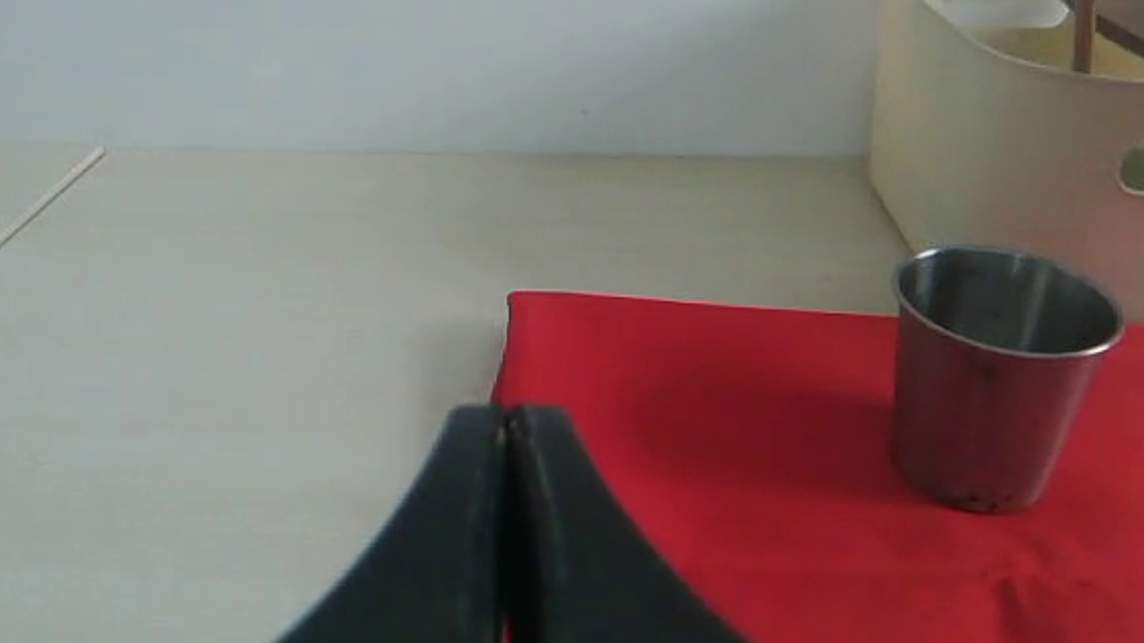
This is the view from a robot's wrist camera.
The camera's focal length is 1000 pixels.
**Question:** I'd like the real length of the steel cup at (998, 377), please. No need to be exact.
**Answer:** 4 inches

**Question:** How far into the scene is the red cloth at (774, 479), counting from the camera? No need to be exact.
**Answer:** 15 inches

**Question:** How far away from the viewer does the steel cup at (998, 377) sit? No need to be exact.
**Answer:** 13 inches

